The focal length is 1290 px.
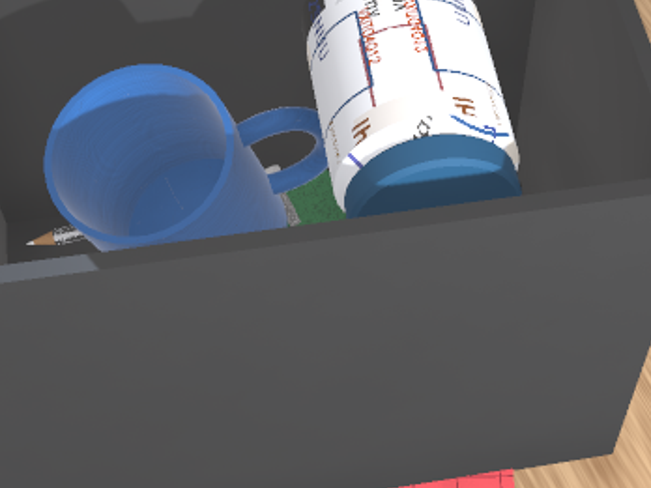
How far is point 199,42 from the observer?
0.637 metres

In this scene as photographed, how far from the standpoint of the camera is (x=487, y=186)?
0.482m

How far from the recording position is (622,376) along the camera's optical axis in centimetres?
57.0

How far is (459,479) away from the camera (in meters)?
0.631

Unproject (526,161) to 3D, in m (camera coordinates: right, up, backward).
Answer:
(0.111, 0.046, -0.712)

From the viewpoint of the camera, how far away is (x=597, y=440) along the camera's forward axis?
62.2cm

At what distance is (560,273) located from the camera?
1.612 feet

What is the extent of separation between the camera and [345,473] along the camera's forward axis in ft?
1.992

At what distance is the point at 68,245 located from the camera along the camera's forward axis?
71.9 centimetres

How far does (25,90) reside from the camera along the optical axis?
2.126ft
